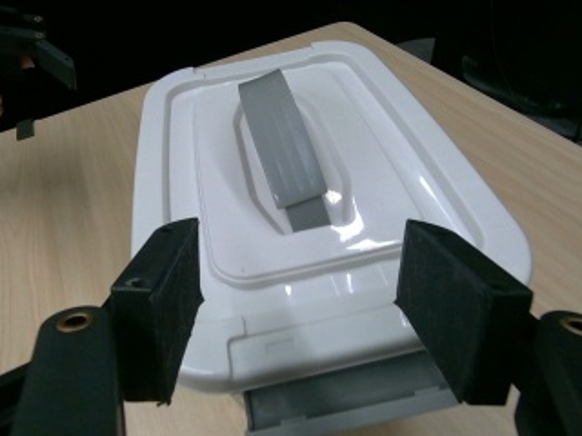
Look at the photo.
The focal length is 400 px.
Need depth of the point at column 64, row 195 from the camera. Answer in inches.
~16.1 inches
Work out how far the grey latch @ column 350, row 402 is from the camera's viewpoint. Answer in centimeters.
~15.3 centimeters
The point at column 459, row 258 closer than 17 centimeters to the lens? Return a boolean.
true
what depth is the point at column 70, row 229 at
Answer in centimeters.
~37.4 centimeters
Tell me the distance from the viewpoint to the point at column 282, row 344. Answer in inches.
~5.7 inches
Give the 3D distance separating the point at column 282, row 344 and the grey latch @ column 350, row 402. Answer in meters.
~0.036 meters
